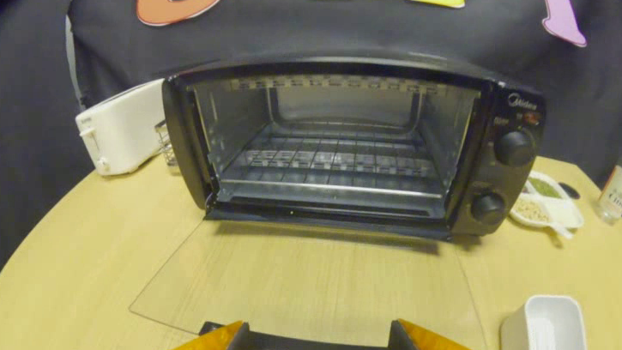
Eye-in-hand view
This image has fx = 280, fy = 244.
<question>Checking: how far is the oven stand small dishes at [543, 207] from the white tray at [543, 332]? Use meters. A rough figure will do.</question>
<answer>0.23 m</answer>
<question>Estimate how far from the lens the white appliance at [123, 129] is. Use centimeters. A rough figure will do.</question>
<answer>Close to 41 cm.</answer>
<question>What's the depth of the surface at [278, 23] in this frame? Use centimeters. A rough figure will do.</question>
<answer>53 cm from the camera.</answer>
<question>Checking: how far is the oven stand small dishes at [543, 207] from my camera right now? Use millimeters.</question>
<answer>Its depth is about 292 mm.</answer>
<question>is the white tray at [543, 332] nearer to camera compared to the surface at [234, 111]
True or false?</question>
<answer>true</answer>
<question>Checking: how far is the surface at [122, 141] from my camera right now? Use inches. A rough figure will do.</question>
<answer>16 in from the camera.</answer>
